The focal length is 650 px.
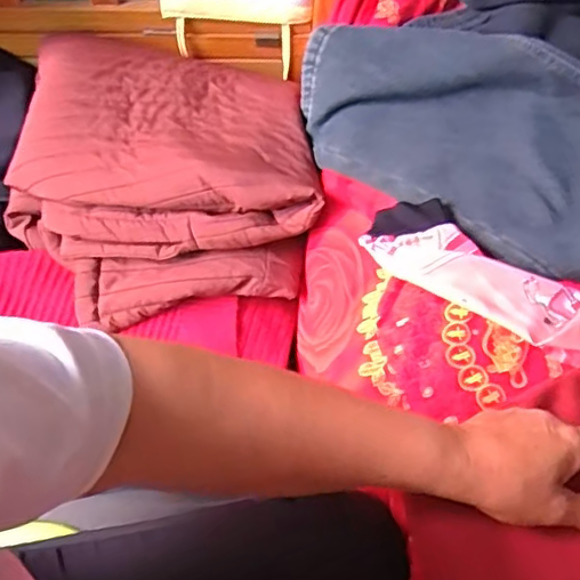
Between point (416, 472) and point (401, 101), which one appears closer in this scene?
point (416, 472)

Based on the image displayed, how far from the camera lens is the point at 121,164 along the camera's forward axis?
59.9cm

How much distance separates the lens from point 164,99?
2.168 feet

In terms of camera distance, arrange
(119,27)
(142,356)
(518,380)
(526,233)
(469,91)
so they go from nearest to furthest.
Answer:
(142,356), (518,380), (526,233), (469,91), (119,27)

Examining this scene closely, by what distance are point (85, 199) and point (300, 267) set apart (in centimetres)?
21.1

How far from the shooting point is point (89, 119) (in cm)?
63.0

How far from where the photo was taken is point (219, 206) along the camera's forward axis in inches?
23.55

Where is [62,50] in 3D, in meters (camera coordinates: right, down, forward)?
(-0.241, -0.254, 0.690)

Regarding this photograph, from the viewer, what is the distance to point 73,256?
0.61 meters

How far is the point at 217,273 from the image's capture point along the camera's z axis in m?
0.61

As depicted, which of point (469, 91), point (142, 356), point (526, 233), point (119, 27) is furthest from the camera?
point (119, 27)

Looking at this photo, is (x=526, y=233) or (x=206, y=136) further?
(x=206, y=136)

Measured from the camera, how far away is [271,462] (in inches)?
14.46

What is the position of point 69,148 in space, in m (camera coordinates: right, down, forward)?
(-0.206, -0.132, 0.609)

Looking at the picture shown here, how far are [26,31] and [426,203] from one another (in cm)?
49.3

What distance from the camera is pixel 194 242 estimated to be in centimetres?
59.8

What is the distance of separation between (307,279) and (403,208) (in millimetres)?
114

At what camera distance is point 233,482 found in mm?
374

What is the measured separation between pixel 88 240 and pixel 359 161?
26.6 centimetres

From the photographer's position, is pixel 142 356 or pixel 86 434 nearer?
pixel 86 434

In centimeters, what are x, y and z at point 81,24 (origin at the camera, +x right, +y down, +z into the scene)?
(-23.2, -29.6, 72.4)

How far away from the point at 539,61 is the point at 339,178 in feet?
0.72

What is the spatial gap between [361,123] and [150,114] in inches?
8.26
